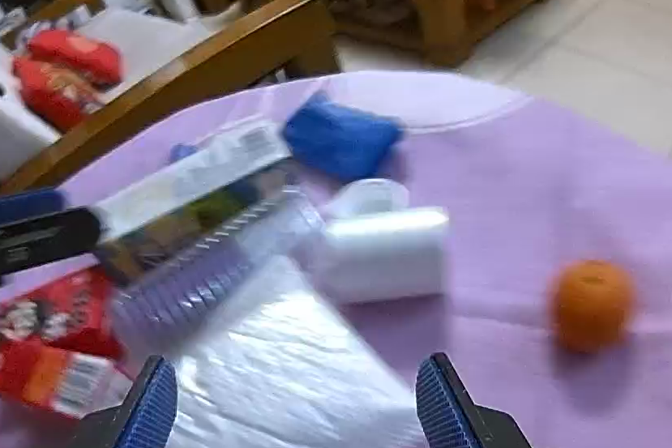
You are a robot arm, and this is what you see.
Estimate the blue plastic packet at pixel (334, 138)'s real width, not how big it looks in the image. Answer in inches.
My estimate is 1.8 inches.

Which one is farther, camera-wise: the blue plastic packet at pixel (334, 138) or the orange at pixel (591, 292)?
The blue plastic packet is the farther one.

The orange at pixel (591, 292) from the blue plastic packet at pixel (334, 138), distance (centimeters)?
It's about 18.2 centimeters.

